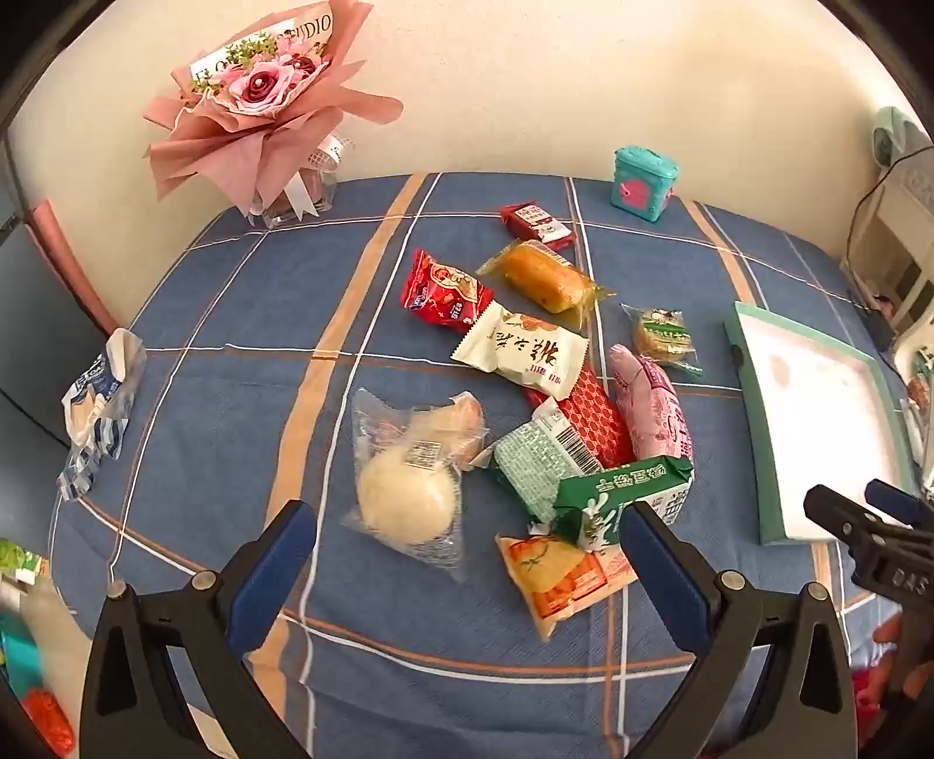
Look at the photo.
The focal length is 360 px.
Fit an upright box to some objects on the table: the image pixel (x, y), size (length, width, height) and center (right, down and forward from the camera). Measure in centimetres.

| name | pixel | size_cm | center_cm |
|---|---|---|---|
| round bread in plastic | [403, 503] | [5.2, 4.3, 6.1] | [-3.1, 7.0, 18.9] |
| red snack packet | [438, 293] | [6.3, 5.3, 4.9] | [-1.6, -6.1, 28.6] |

